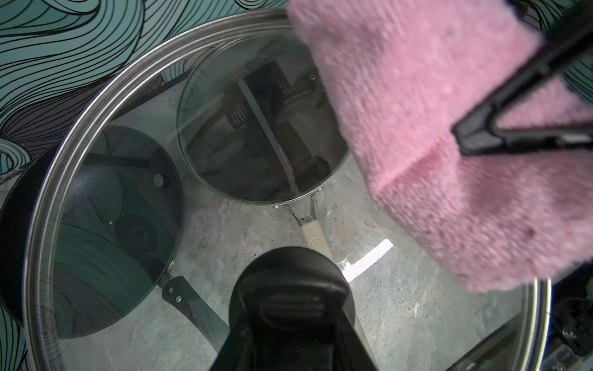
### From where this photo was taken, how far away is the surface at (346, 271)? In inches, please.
Somewhere near 14.4 inches.

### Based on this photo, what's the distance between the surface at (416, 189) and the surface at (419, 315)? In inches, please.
approx 14.4 inches

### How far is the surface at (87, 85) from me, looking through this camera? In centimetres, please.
Approximately 43.4 centimetres.

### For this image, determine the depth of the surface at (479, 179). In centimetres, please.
Its depth is about 7.5 centimetres.

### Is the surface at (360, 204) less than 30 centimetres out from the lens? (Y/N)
N

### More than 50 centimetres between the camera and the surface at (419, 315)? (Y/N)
N

